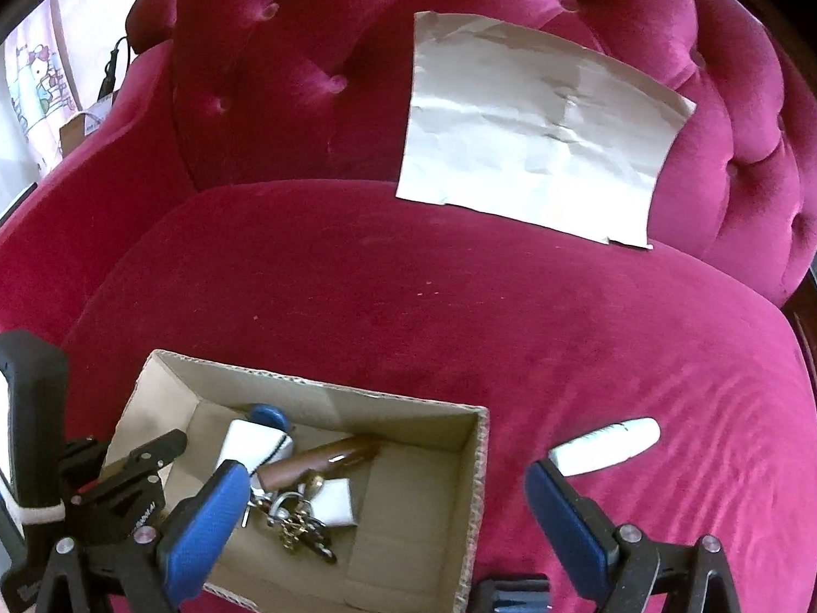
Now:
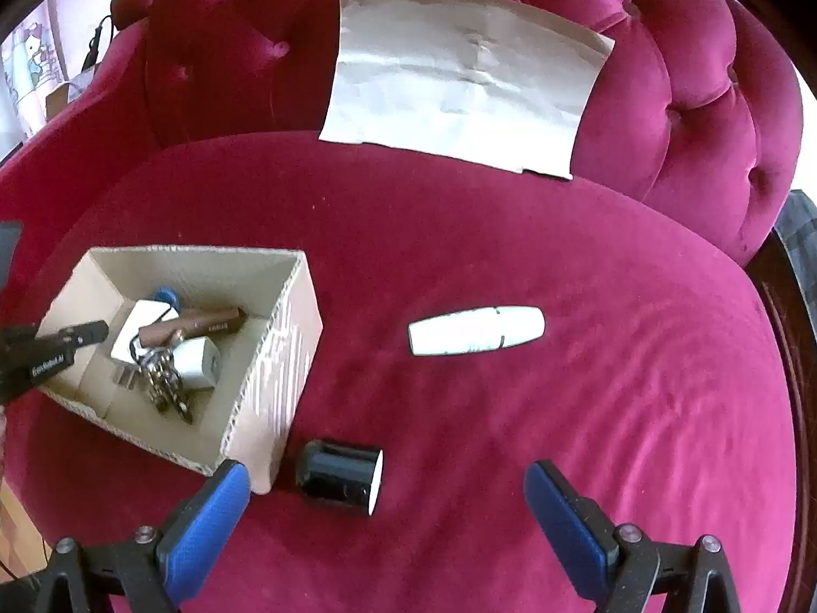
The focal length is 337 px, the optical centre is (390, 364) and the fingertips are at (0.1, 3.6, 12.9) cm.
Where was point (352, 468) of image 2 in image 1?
[531, 603]
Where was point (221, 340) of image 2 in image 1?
[356, 471]
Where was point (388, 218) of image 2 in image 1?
[505, 312]
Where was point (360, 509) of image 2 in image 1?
out of view
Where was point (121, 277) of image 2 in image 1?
[200, 382]
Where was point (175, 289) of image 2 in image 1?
[283, 408]
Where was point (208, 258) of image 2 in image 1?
[351, 398]
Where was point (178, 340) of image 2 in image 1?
[317, 487]
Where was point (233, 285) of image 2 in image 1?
[376, 420]
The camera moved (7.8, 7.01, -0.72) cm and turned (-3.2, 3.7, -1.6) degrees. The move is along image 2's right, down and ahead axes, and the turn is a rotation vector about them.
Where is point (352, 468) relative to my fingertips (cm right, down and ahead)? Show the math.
In image 1: (531, 603)
Lens distortion: too large to triangulate
Depth by eye ≈ 15.0 cm
Right of the camera ≈ -1.8 cm
Down from the camera ≈ 4.8 cm
Offset = (right, down, depth) - fingertips = (-1.8, 4.8, 15.0) - (0.1, 3.6, 12.9) = (-1.9, 1.2, 2.1) cm
Would closing now pinch that exact spot? no
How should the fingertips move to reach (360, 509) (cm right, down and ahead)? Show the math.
In image 1: out of view, so can't triangulate
Depth by eye ≈ 15.0 cm
Right of the camera ≈ -1.4 cm
Down from the camera ≈ 6.9 cm
Offset = (right, down, depth) - fingertips = (-1.4, 6.9, 15.0) - (0.1, 3.6, 12.9) = (-1.5, 3.3, 2.1) cm
Would closing now pinch that exact spot? no
